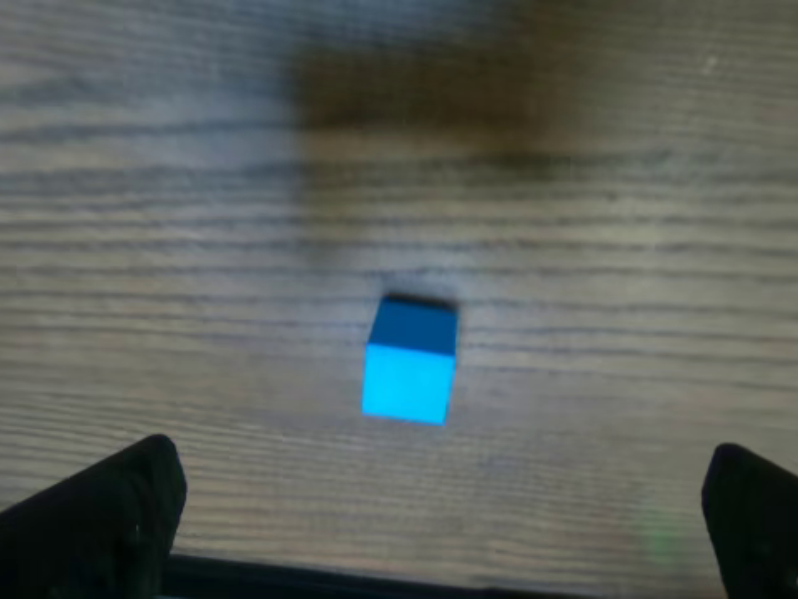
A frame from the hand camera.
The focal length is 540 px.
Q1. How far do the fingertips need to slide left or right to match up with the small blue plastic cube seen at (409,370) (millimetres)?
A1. left by 14

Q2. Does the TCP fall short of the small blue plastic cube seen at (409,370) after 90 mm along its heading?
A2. no

